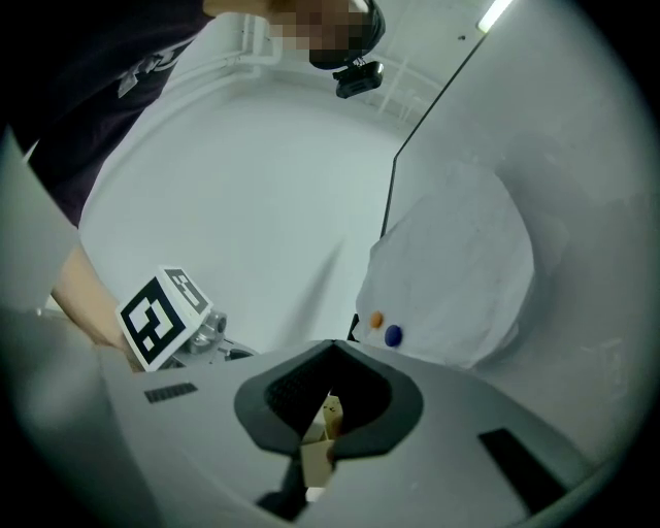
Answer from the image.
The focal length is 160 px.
Nearer to camera: point (270, 336), or point (384, 314)?
1: point (384, 314) 2: point (270, 336)
Answer:
1: point (384, 314)
How far back from the lens is point (258, 348)?
1: 0.521 m 2: 0.240 m
Answer:
1: 0.521 m
Check whether point (250, 322) lies at a greater depth than point (287, 162).
1: No 2: Yes
Answer:
1: No
distance from point (353, 222) to point (270, 336)?
1: 1.278 m 2: 0.649 m 3: 2.516 m
Answer:
2: 0.649 m
Along the viewing direction, how far away is point (353, 222)?
1: 0.381 m 2: 0.089 m 3: 0.789 m 4: 0.184 m
Answer:
3: 0.789 m
is point (210, 199) further away than 0.4 m from cam
1: No 2: Yes
Answer:
2: Yes
